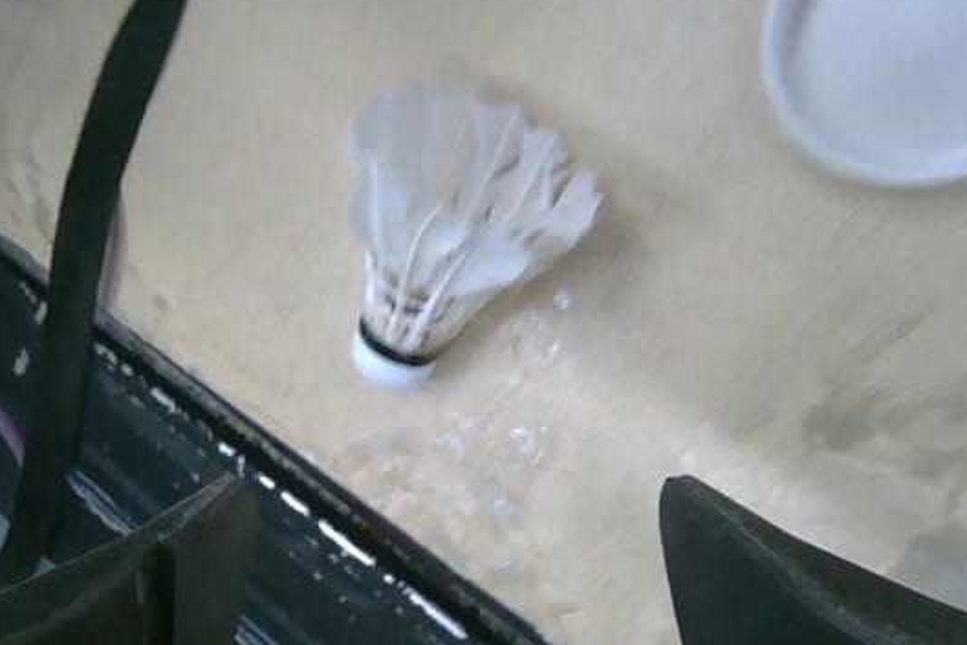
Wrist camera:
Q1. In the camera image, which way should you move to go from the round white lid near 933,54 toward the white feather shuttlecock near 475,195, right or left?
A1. left

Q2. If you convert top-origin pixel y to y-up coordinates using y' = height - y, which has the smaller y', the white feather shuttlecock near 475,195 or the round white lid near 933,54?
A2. the white feather shuttlecock

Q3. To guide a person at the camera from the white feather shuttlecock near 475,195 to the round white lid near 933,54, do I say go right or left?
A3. right

